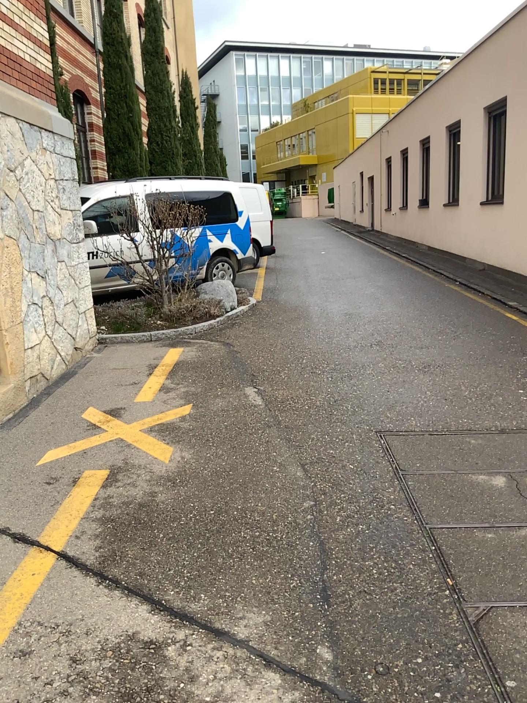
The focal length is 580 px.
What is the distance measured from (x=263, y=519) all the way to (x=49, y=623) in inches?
42.3

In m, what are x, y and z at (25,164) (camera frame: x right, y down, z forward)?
(-1.98, -1.49, 4.85)

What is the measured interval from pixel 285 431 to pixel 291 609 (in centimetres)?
178

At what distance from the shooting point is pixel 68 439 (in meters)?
3.88

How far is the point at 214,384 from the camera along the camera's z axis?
497 cm

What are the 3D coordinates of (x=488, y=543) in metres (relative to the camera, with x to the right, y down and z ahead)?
(1.01, 0.89, 2.61)

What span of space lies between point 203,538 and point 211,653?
719 mm

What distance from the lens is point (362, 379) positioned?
4988 mm

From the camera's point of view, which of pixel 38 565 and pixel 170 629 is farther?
pixel 38 565

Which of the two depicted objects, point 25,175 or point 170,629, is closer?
point 170,629

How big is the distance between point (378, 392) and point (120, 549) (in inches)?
103

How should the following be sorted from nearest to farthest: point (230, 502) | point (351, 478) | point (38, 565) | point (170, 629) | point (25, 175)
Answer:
point (170, 629), point (38, 565), point (230, 502), point (351, 478), point (25, 175)

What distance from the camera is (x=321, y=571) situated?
8.06 ft

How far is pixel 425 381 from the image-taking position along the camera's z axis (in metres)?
4.87

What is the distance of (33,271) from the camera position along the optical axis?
4.89 meters

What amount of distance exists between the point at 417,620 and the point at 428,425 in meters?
1.96

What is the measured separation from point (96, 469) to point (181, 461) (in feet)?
1.62

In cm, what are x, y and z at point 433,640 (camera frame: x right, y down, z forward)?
(60, 104, 206)

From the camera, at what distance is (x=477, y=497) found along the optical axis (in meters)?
3.01

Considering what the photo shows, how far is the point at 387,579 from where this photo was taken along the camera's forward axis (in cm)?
238

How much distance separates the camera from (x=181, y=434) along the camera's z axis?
3924 millimetres

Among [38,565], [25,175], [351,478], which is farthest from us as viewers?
[25,175]

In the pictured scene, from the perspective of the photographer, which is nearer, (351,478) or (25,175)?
(351,478)
